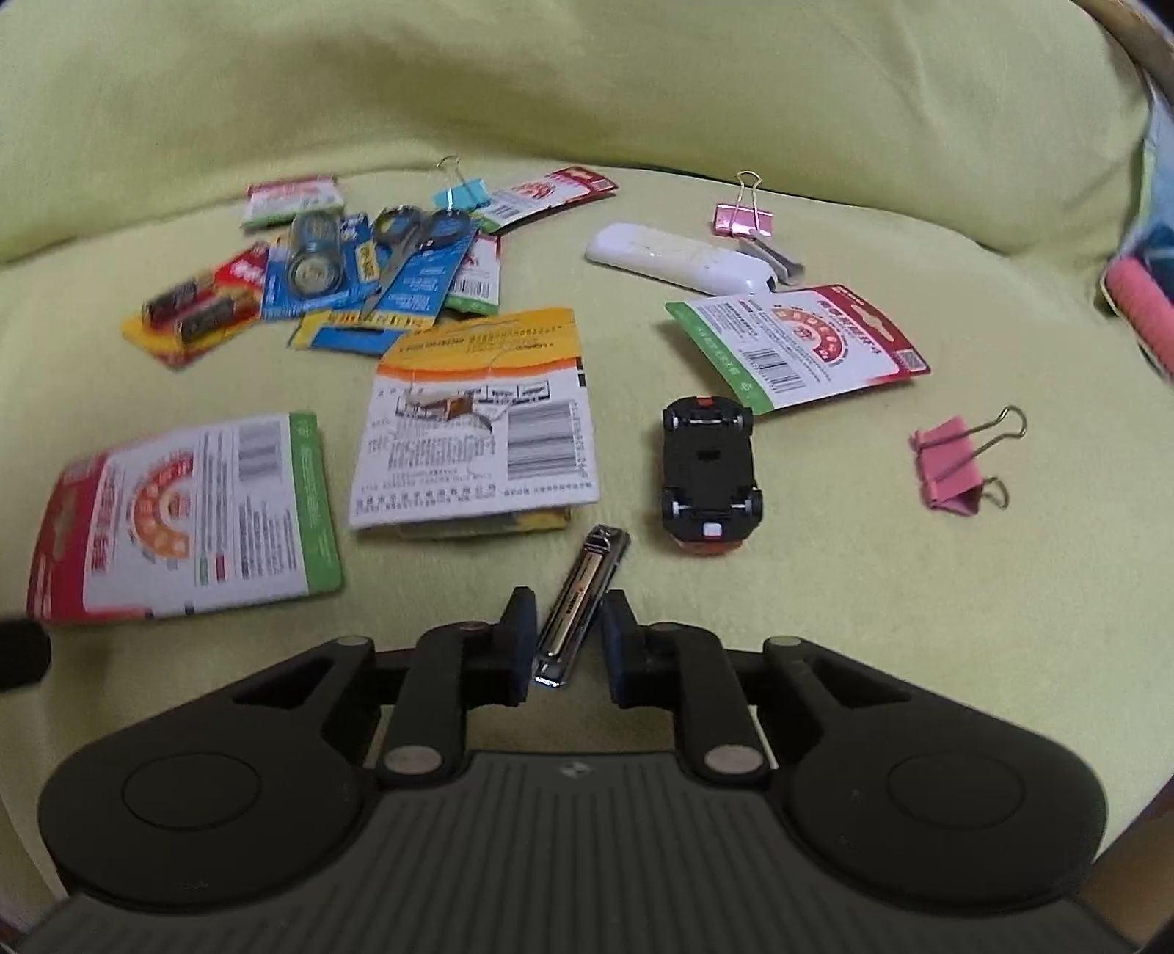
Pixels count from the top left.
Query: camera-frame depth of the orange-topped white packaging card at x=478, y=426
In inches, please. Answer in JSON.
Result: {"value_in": 7.0}
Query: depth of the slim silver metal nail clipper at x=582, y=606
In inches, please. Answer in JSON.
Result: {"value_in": 5.8}
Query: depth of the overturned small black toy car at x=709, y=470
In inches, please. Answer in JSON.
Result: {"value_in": 7.0}
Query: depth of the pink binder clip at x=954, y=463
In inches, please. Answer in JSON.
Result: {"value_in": 7.8}
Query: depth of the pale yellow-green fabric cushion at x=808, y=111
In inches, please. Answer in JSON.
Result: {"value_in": 17.1}
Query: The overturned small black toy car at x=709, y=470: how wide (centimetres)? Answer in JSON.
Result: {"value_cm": 3.1}
